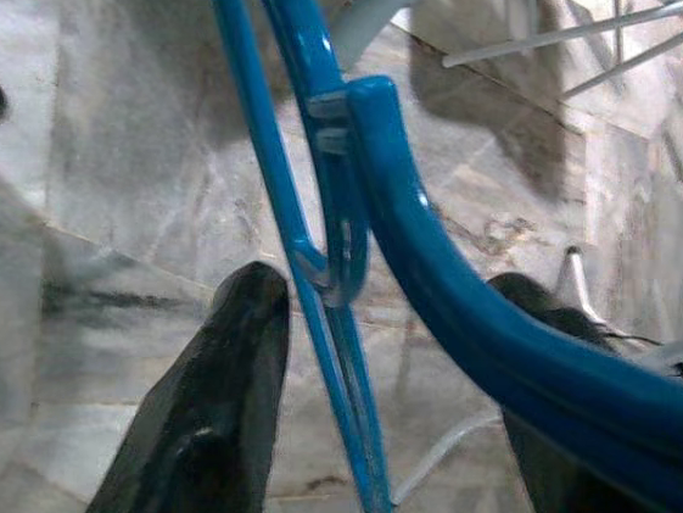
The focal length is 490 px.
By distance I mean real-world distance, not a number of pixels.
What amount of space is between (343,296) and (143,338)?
2.328 feet

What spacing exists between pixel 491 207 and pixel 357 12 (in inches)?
20.88

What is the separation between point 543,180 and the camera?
1222 millimetres

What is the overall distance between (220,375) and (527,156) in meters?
1.252

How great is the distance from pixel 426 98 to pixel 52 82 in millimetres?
684

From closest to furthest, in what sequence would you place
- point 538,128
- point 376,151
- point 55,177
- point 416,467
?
point 376,151 < point 55,177 < point 416,467 < point 538,128

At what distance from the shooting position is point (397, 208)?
0.197ft

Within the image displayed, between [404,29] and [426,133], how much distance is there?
0.712 feet

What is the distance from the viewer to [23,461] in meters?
0.662

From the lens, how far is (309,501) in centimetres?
85.4

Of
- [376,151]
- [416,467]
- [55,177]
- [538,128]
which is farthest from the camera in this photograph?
[538,128]

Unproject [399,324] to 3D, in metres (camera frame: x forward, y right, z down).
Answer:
(0.972, 0.114, 0.134)

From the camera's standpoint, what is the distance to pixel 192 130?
0.788 meters

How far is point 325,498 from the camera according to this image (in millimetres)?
868

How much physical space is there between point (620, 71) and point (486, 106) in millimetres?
306

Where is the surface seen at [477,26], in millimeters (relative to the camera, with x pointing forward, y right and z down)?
(1136, 315, -533)

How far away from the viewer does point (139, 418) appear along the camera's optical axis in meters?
0.064

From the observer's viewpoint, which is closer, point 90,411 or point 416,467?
point 90,411

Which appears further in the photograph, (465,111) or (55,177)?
(465,111)

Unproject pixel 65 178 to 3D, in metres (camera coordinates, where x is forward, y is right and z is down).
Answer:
(0.696, -0.386, -0.109)

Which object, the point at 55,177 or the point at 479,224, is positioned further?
the point at 479,224

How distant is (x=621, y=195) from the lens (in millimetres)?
1397

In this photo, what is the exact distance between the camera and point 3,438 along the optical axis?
0.651 metres
